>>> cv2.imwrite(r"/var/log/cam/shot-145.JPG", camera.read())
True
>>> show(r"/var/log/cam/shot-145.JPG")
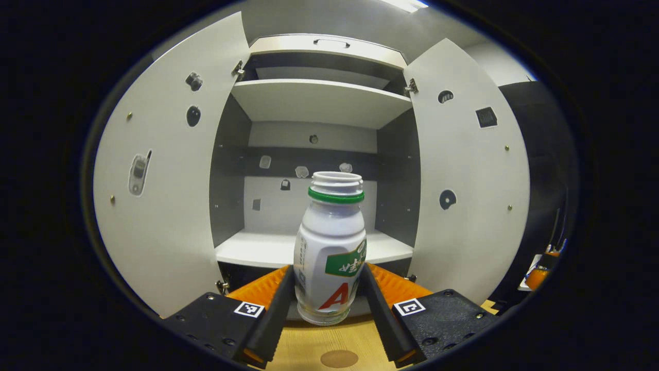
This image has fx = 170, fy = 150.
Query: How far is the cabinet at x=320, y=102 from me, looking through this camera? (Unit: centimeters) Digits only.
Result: 42
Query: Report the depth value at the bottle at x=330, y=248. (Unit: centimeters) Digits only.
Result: 9
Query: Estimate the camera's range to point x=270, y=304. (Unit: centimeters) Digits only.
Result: 7
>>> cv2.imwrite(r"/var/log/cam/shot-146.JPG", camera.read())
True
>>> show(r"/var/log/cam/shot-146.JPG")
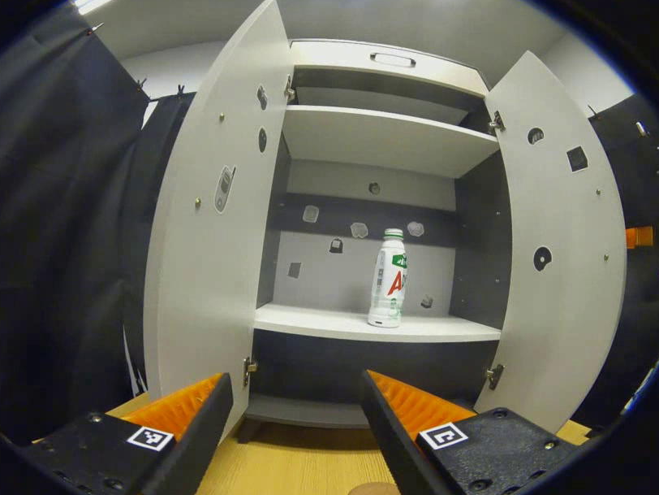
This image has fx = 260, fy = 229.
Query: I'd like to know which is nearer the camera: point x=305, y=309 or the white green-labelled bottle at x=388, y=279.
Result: white green-labelled bottle at x=388, y=279
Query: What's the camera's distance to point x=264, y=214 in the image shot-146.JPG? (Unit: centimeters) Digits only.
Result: 39
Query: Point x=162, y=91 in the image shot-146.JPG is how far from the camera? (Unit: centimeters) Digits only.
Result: 89
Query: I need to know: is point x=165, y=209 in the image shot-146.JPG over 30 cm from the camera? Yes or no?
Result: no
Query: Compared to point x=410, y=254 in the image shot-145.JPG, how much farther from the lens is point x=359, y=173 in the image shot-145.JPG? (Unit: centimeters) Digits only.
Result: 28
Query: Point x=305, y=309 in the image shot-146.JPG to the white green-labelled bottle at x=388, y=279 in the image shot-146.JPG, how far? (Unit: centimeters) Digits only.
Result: 24
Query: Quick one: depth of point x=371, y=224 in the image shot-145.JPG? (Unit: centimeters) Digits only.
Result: 63
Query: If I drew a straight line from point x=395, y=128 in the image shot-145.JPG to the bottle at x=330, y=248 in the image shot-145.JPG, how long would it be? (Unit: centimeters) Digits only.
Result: 52
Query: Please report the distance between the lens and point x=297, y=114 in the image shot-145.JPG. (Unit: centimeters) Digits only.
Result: 49
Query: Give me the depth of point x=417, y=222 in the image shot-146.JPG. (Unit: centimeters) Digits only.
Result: 70
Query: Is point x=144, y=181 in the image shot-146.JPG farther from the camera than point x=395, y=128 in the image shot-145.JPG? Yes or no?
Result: yes
